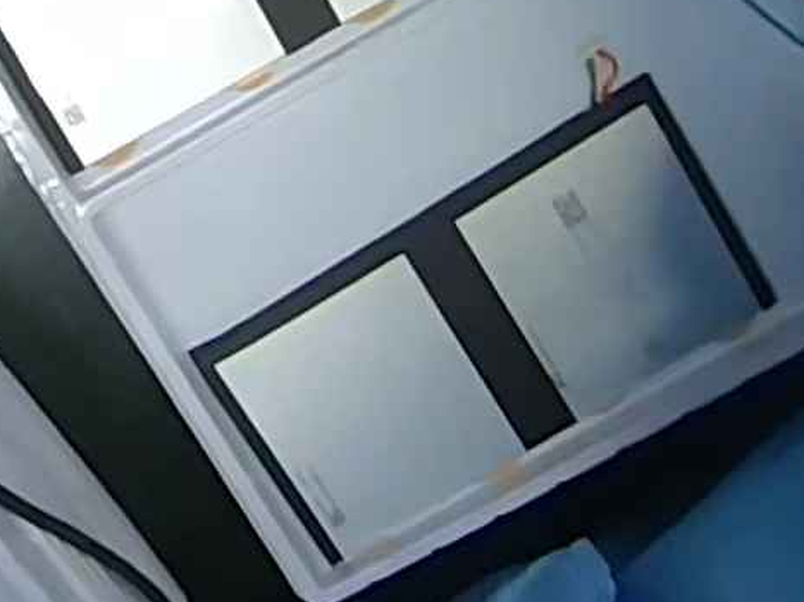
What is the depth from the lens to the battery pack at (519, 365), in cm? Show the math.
Opposite edges: (259, 462), (713, 183)
Physical size across the line of sight ≈ 17.9 cm
Apparent size = √((713 - 259)² + (462 - 183)²) = 533 px
Focal length ≈ 1120 px
Distance = focal length · physical size / apparent size = 1120 · 17.9 / 533 = 37.6 cm
